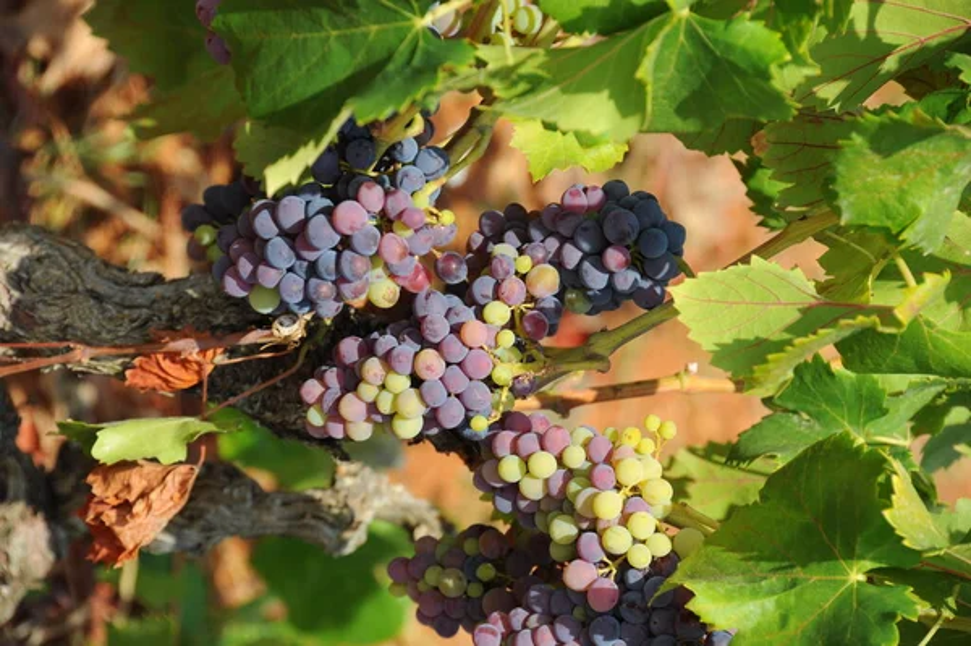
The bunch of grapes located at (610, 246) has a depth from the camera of 0.682 m.
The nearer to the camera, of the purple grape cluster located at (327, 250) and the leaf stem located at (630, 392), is the purple grape cluster.
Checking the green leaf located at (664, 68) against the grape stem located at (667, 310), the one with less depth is the green leaf.
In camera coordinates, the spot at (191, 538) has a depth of 0.904 m.
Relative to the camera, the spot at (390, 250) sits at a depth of 0.657 m.
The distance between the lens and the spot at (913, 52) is 0.684 m.
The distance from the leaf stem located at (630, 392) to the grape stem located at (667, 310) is 0.113 m.
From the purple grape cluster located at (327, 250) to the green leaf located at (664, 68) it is 0.163 m.
